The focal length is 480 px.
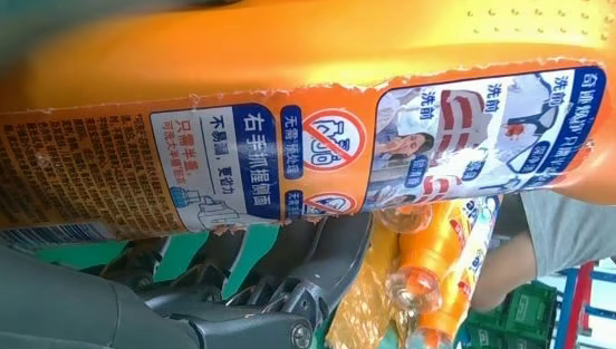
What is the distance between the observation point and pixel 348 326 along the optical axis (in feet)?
1.671

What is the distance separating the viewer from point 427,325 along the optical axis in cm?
62.4

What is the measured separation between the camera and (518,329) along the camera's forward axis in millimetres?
2627

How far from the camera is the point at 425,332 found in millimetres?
633

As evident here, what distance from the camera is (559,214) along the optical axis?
2.691 ft

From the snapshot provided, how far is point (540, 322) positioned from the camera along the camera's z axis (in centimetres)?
261.3

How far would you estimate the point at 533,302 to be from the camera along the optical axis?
268.2cm

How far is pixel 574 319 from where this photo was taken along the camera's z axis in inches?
97.71

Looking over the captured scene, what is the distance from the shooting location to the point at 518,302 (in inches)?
106.62
